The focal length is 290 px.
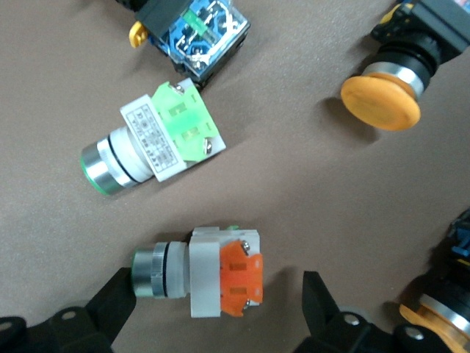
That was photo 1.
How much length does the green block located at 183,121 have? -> I'd guess 0.036m.
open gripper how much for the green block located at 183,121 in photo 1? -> That'd be about 0.019m.
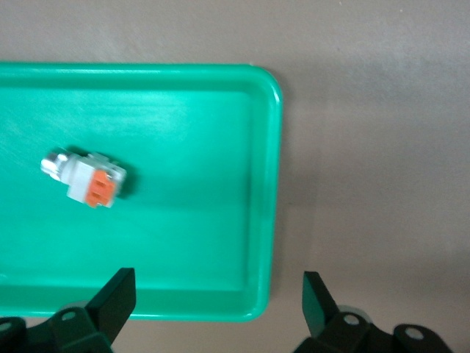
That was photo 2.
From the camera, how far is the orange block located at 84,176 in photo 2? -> Close to 0.237m.
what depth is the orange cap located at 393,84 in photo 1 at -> Somewhere near 0.124m.
